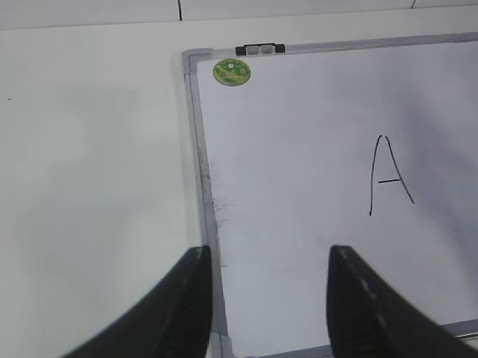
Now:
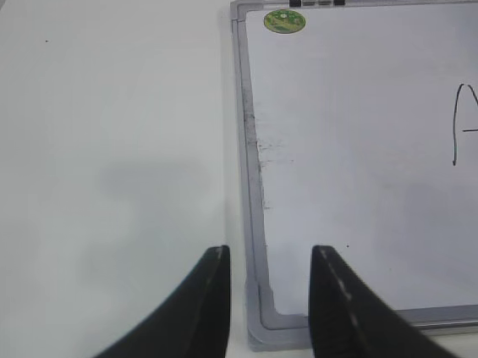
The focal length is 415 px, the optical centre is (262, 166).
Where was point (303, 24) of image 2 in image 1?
[248, 75]
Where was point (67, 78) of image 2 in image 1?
[36, 143]
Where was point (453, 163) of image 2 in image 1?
[370, 214]
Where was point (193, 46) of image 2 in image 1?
[150, 103]
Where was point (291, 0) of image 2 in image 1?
[237, 49]
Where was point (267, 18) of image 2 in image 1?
[216, 69]
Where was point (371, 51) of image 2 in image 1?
[308, 103]
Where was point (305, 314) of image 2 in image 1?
[256, 356]
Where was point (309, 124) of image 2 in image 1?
[256, 182]
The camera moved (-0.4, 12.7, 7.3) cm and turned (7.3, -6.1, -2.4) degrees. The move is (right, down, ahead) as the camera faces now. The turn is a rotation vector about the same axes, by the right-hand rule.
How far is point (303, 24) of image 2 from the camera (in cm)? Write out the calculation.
Match in image 1: (248, 75)
Lens distortion: small
Without the rotation = (248, 75) rotated by (-7.3, 6.1, 2.4) degrees = (295, 129)
Disparity in y = 129 - 24 = 105 px
Pixels from centre = 129 - 166 = -37 px
Depth = (focal length * move down - pixels from centre * move ahead) / disparity = (415 * 12.7 - (-37) * 7.3) / 105 = (5270.5 - (-270.1)) / 105 = 5540.6 / 105 = 52.8 cm
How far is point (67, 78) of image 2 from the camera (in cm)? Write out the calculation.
Match in image 1: (36, 143)
Lens distortion: small
Without the rotation = (36, 143) rotated by (-7.3, 6.1, 2.4) degrees = (90, 188)
Disparity in y = 188 - 78 = 110 px
Pixels from centre = 188 - 166 = 22 px
Depth = (focal length * move down - pixels from centre * move ahead) / disparity = (415 * 12.7 - 22 * 7.3) / 110 = (5270.5 - 160.6) / 110 = 5109.9 / 110 = 46.5 cm
